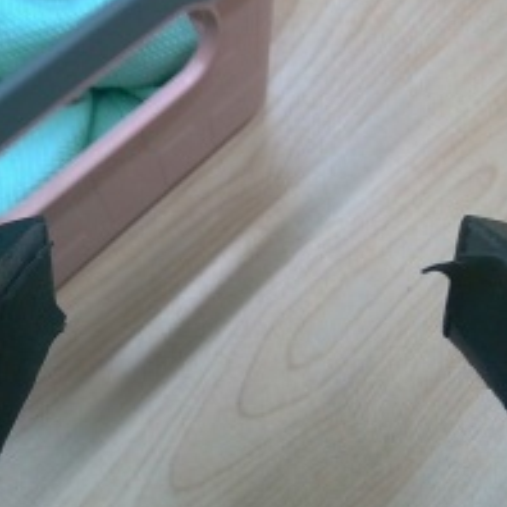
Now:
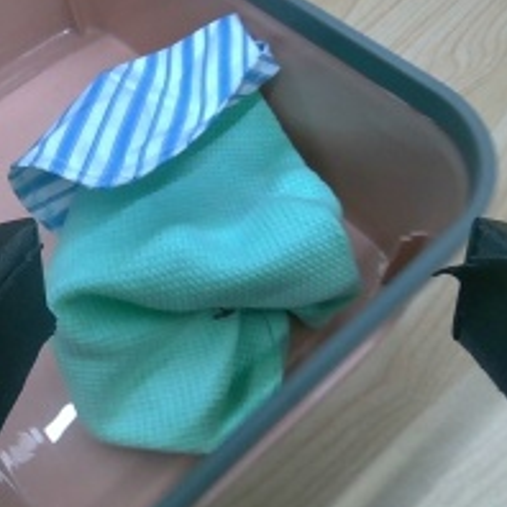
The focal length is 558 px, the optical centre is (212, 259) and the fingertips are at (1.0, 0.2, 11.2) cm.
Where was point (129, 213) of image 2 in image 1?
out of view
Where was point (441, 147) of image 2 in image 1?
out of view
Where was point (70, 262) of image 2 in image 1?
out of view
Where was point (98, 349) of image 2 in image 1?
out of view
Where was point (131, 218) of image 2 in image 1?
out of view
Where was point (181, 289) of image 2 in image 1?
[2, 43]
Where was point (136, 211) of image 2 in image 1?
out of view
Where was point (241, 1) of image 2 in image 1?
out of view
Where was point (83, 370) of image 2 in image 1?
out of view
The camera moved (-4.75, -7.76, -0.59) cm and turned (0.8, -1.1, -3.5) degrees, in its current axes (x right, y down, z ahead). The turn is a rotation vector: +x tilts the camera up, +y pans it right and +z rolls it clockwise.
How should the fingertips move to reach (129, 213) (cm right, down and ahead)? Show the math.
In image 1: out of view, so can't triangulate
Depth by eye ≈ 18.5 cm
Right of the camera = (x − centre x) × depth ÷ focal length = (129 − 212) × 18.5 ÷ 558 = -2.8 cm
Down from the camera = (y − centre y) × depth ÷ focal length = (213 − 259) × 18.5 ÷ 558 = -1.5 cm
Offset = (right, down, depth) − fingertips = (-2.8, -1.5, 18.5) − (1.0, 0.2, 11.2) = (-3.8, -1.7, 7.3) cm
Between the fingers? no
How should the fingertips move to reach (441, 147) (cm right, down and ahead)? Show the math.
In image 1: out of view, so can't triangulate
Depth by eye ≈ 17.3 cm
Right of the camera = (x − centre x) × depth ÷ focal length = (441 − 212) × 17.3 ÷ 558 = 7.1 cm
Down from the camera = (y − centre y) × depth ÷ focal length = (147 − 259) × 17.3 ÷ 558 = -3.5 cm
Offset = (right, down, depth) − fingertips = (7.1, -3.5, 17.3) − (1.0, 0.2, 11.2) = (6.1, -3.7, 6.1) cm
Between the fingers? no
